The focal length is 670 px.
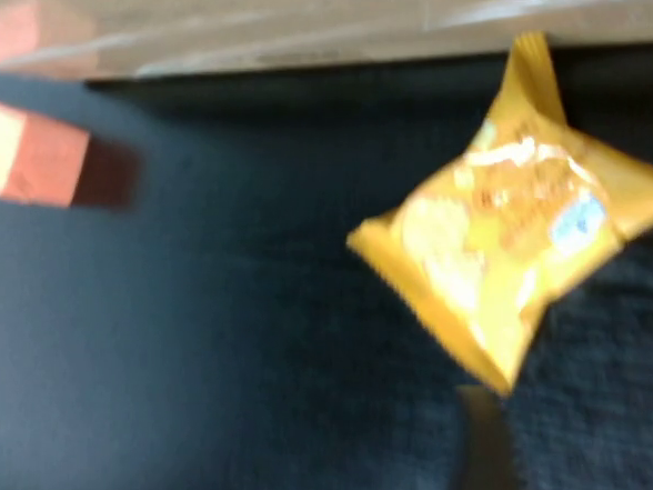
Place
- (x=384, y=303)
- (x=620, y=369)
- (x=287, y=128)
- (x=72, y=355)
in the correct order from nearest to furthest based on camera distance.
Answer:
1. (x=620, y=369)
2. (x=384, y=303)
3. (x=287, y=128)
4. (x=72, y=355)

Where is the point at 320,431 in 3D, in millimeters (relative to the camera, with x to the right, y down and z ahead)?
(-2, 71, 254)

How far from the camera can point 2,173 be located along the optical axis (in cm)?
31.6

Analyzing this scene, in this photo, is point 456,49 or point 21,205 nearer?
point 456,49

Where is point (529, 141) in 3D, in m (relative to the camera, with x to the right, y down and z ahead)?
(0.062, -0.032, 0.210)

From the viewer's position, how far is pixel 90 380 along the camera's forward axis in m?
0.308

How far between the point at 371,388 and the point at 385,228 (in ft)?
0.194

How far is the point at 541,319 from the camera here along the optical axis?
0.735 ft

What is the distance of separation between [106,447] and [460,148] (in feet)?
0.661

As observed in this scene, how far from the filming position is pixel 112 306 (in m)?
0.306

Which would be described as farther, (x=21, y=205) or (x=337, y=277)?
(x=21, y=205)

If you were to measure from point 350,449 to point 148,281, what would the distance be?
117 mm

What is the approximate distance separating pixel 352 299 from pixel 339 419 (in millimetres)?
45

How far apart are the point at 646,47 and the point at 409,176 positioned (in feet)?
0.282

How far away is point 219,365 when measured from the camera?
0.908ft

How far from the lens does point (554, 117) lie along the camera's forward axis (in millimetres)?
210

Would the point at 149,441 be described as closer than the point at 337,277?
No

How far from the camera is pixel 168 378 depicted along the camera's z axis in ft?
0.946

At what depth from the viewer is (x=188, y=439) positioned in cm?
28.2

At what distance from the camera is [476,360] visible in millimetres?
221

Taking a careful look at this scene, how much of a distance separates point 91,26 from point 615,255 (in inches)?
7.02

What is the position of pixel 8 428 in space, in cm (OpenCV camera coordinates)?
(-15.6, 9.0, 33.1)

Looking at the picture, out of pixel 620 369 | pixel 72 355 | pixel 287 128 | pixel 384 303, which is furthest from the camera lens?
pixel 72 355
